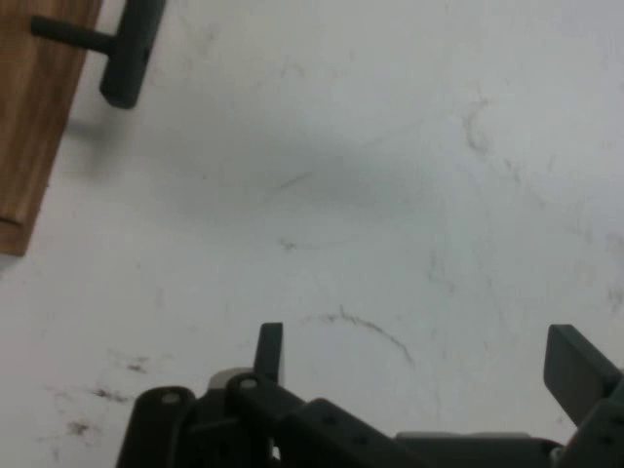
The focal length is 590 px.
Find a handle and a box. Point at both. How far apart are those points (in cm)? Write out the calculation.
Handle: pixel (128, 54), depth ≈ 27.9 cm
Box: pixel (34, 116), depth ≈ 30.4 cm
Gap in the image plane ≈ 6.1 cm
Depth gap = 30.4 - 27.9 = 2.5 cm
Total distance = sqrt(gap in the image plane^2 + depth gap^2) = sqrt(6.1^2 + 2.5^2) = 6.6 cm
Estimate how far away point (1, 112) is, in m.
0.272
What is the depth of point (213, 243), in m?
0.339
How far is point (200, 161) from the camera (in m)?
0.344
